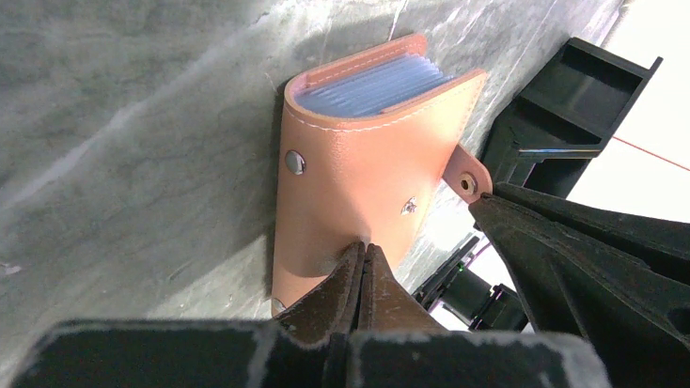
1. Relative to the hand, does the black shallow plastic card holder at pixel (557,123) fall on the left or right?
Right, judging by the image.
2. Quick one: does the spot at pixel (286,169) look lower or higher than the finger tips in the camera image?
The spot at pixel (286,169) is higher in the camera image.
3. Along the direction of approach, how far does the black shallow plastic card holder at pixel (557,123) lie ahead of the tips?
0.163 m.
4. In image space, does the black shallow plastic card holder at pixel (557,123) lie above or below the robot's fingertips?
The black shallow plastic card holder at pixel (557,123) appears above the robot's fingertips in the picture.
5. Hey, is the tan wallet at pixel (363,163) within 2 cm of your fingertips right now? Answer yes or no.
No.
